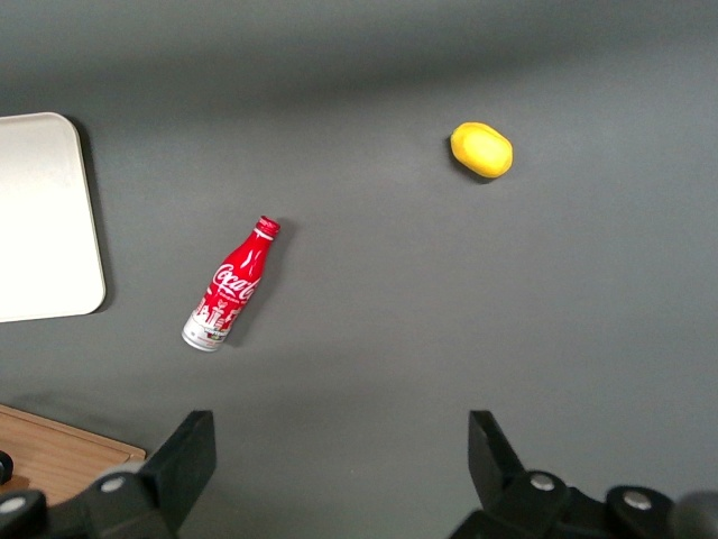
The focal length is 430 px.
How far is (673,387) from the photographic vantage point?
23.61 inches

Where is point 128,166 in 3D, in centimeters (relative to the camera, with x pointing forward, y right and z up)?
(57.0, -31.3, 13.7)

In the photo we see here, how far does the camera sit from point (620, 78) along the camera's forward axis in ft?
1.804

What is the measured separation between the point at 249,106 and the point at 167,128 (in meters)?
0.112

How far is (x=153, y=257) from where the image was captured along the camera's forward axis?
0.585 metres

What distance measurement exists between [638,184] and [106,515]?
0.654 m

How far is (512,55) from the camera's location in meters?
0.548

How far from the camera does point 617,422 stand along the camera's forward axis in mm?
607

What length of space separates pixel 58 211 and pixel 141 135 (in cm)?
15.5

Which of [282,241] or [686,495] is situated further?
[686,495]

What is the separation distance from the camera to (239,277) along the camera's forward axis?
1.787 feet

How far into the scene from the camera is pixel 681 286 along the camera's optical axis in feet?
1.909

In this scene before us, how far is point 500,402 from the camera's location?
605 millimetres

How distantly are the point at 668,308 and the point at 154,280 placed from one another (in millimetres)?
704

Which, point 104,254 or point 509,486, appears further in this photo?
point 104,254

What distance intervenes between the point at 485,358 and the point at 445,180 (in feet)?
0.819

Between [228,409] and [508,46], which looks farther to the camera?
[228,409]

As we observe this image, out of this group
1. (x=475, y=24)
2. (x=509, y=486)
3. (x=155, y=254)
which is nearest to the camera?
(x=509, y=486)

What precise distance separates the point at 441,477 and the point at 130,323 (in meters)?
0.491

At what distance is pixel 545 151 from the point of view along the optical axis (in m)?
0.562

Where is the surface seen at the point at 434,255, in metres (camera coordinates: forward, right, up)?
(0.580, 0.094, 0.020)

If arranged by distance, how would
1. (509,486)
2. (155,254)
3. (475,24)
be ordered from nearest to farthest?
(509,486) < (475,24) < (155,254)

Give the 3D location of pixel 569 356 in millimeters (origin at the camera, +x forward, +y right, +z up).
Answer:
(595, 284, -120)
